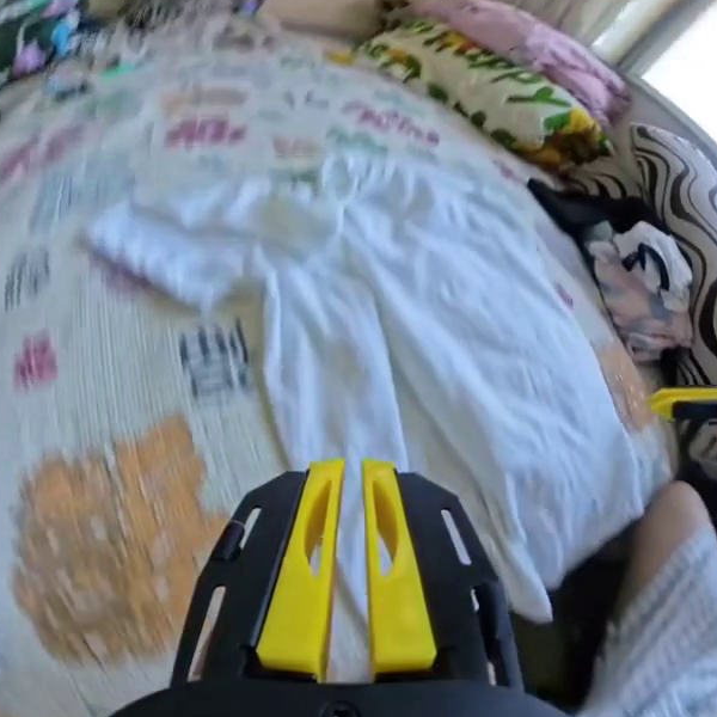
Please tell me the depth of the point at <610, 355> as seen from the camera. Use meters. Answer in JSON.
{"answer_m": 0.660}

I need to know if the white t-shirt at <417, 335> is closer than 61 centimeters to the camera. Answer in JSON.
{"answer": true}

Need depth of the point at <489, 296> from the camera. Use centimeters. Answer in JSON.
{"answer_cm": 55.4}

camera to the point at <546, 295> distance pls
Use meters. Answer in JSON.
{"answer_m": 0.641}

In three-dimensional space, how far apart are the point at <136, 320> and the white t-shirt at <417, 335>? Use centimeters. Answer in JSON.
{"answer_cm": 34.6}

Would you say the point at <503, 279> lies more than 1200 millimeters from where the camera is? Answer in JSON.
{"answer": false}

